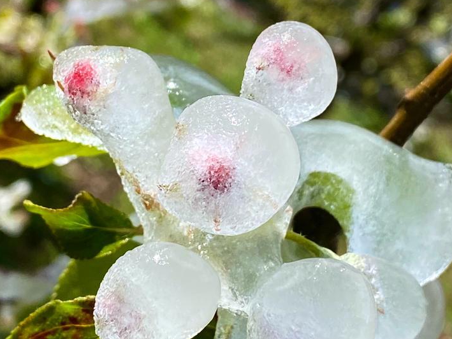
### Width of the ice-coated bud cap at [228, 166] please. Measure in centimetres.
1.9 centimetres

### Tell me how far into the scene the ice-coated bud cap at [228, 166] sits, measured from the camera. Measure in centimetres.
13.4 centimetres

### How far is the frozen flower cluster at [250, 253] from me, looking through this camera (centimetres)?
15.0 centimetres

